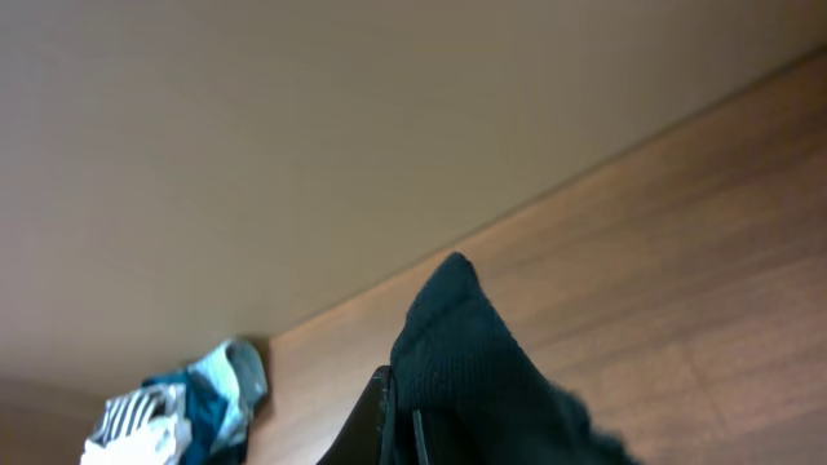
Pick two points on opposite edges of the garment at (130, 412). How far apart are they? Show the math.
Actual span: about 17.5 cm
Endpoints: (95, 427), (184, 391)
Apparent span = sqrt((184 - 95)^2 + (427 - 391)^2) = 96 px
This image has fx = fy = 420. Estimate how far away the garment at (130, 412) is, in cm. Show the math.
Distance = focal length * actual span / apparent span = 420 * 17.5 / 96 = 76.6 cm
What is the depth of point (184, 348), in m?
0.844
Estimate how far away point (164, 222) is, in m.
0.587
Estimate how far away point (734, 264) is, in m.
0.487
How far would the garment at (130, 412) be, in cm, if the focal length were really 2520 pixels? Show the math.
Distance = focal length * actual span / apparent span = 2520 * 17.5 / 96 = 459.4 cm
